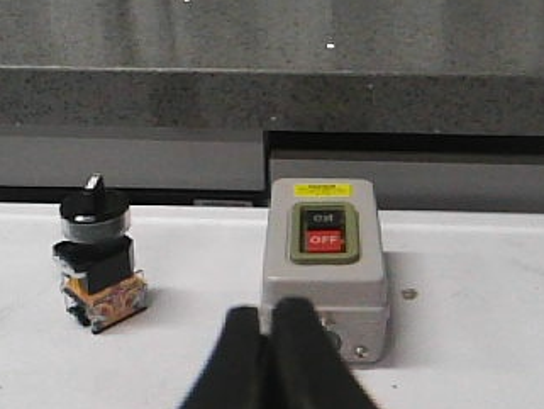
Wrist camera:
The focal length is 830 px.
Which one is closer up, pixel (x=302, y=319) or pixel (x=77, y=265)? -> pixel (x=302, y=319)
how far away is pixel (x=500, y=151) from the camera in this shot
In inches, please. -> 20.7 in
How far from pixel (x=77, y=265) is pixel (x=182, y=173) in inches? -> 5.9 in
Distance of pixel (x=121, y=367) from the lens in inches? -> 16.1 in
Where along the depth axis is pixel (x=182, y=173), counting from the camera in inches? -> 21.5 in
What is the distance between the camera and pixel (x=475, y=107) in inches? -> 19.3 in
